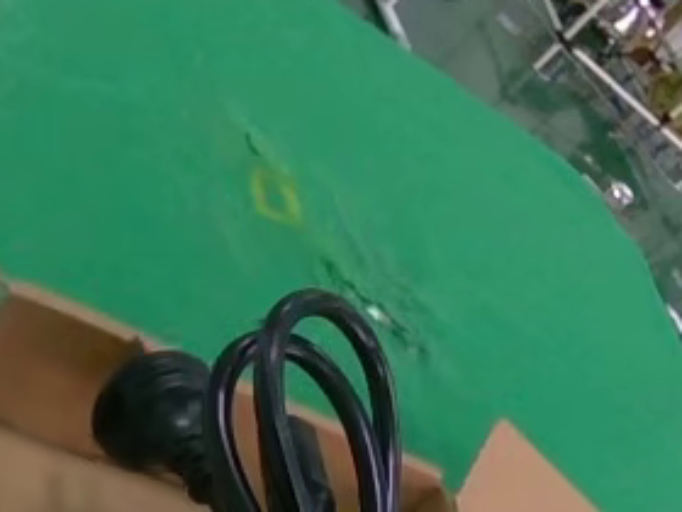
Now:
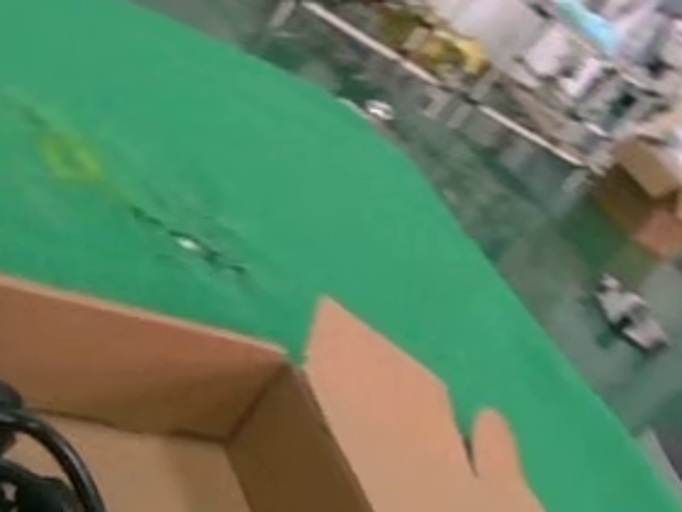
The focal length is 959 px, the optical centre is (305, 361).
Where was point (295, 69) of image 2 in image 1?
[548, 116]
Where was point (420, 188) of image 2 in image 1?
[643, 288]
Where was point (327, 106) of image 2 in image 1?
[566, 180]
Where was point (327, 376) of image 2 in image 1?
out of view
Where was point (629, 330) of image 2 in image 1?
out of view
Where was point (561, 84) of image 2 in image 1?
out of view
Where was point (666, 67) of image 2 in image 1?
out of view
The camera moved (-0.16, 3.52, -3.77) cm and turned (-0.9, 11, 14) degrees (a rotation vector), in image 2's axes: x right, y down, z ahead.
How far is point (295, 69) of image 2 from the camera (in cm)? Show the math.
Same point in image 1: (548, 116)
Lens distortion: small
With the camera's turn undone = (548, 116) rotated by (0.9, -11, -14) degrees = (295, 77)
Parallax in y = 77 - 69 = 8 px, too small to triangulate
Depth by eye ≈ 415.1 cm
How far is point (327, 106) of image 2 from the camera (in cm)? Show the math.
Same point in image 1: (566, 180)
Lens distortion: small
With the camera's turn undone = (566, 180) rotated by (0.9, -11, -14) degrees = (327, 135)
Parallax in y = 135 - 106 = 29 px
Pixels from centre = 135 - 361 = -226 px
Depth = (focal length · move down - pixels from centre · move ahead) / parallax = (959 · 3.52 - (-226) · (-3.77)) / 29 = (3375.68 - 852.02) / 29 = 2523.66 / 29 = 87.0 cm
